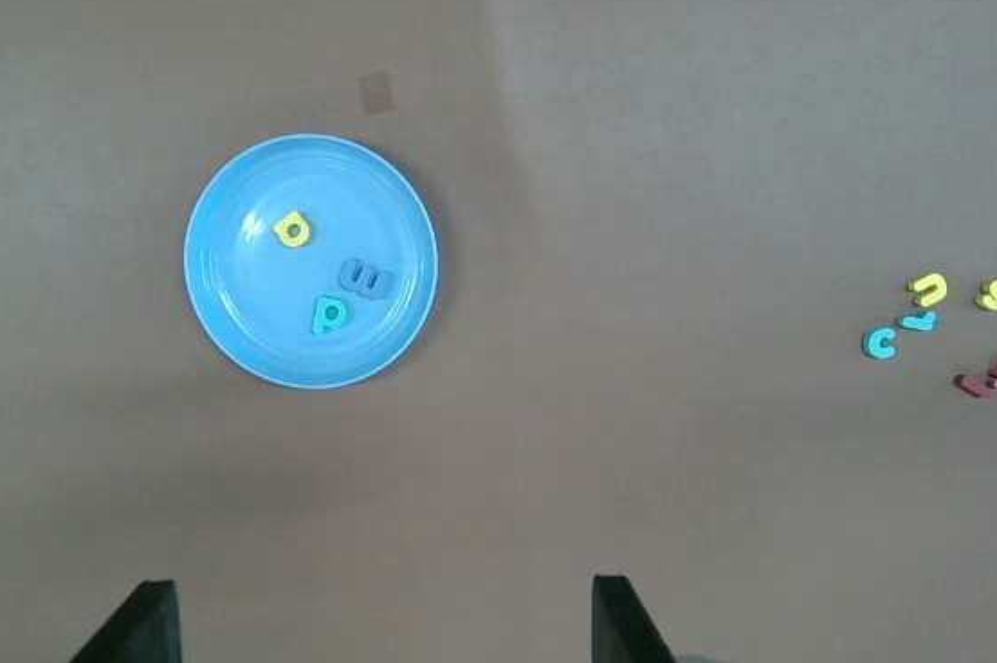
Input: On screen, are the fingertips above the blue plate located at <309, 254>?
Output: No.
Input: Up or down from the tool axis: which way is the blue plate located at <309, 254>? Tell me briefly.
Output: Move the gripper up.
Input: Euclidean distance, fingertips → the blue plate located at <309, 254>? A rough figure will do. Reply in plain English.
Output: Straight-line range from the fingertips to the blue plate located at <309, 254>: 0.42 m.
